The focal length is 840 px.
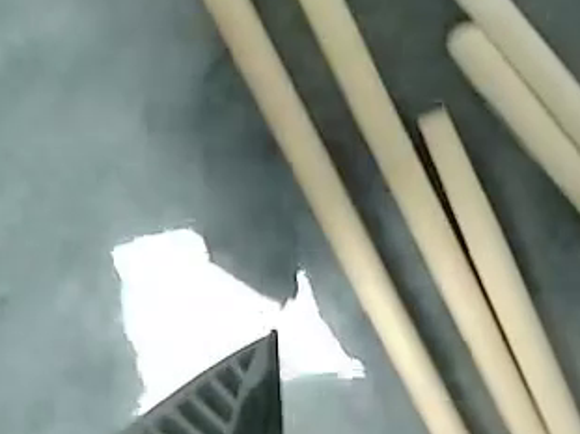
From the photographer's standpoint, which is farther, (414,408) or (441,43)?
(414,408)

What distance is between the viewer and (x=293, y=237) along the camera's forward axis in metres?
0.134

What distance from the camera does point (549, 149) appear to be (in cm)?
12.2

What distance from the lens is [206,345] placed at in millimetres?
142

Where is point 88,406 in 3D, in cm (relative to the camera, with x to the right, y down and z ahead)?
(-3.4, 3.3, 14.7)

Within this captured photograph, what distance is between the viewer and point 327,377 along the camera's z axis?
0.143 m

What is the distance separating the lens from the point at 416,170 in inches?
4.94

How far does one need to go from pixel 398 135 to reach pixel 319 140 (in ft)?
0.039

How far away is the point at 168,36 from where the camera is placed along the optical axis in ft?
0.409

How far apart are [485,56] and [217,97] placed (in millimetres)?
40

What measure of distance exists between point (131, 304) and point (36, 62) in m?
0.041

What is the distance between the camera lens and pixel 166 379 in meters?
0.145

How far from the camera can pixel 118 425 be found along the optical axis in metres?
0.148

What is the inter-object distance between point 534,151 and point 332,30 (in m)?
0.035

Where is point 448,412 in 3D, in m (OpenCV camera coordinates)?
(0.027, 0.033, 0.140)

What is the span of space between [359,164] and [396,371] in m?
0.037

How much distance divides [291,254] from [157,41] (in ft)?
0.126

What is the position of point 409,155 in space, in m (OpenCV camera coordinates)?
(0.018, -0.009, 0.125)

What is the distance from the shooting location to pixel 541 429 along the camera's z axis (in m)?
0.140

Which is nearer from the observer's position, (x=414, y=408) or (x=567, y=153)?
(x=567, y=153)
